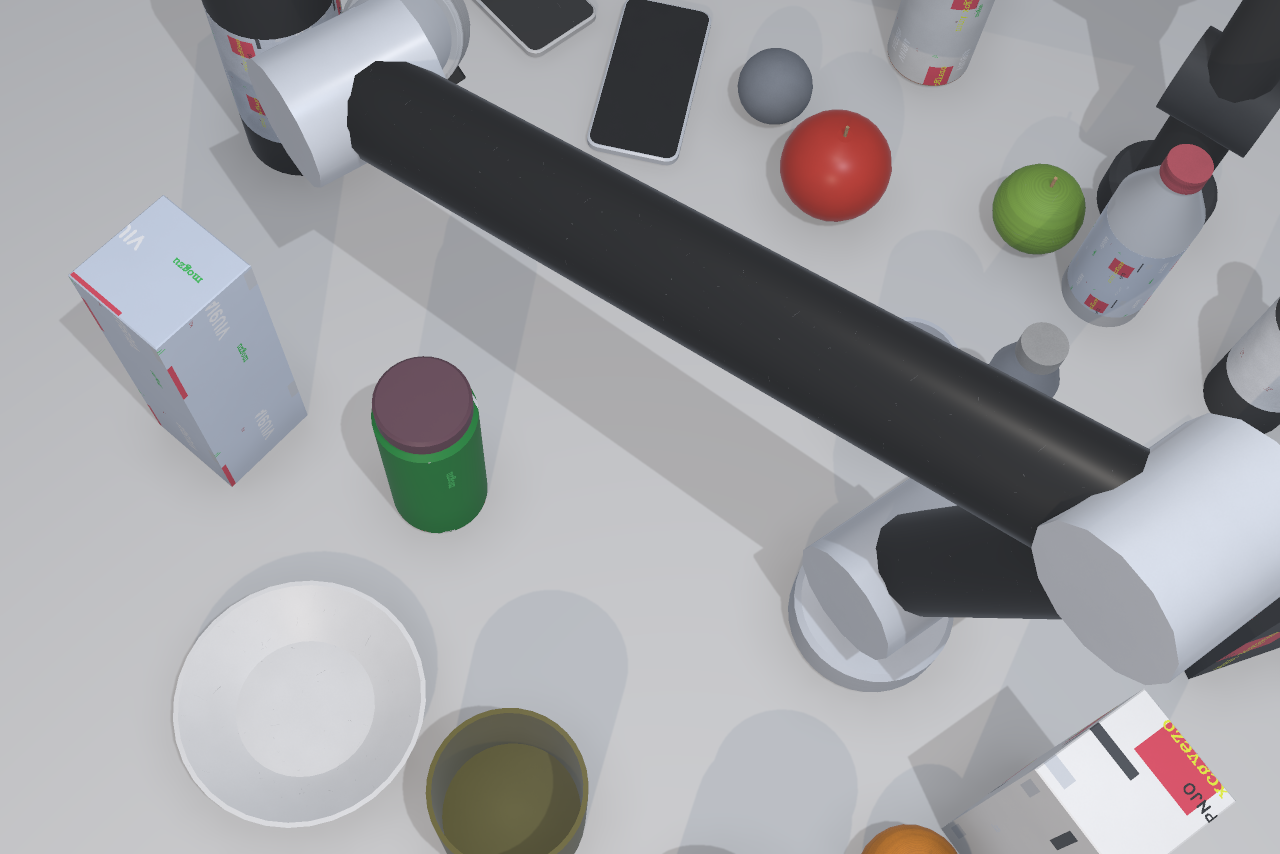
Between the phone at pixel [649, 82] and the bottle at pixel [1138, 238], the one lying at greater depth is the phone.
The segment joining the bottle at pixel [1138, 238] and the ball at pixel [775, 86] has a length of 28.5 cm.
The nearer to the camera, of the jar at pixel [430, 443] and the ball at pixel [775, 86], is the jar.
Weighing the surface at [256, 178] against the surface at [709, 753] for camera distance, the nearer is the surface at [709, 753].
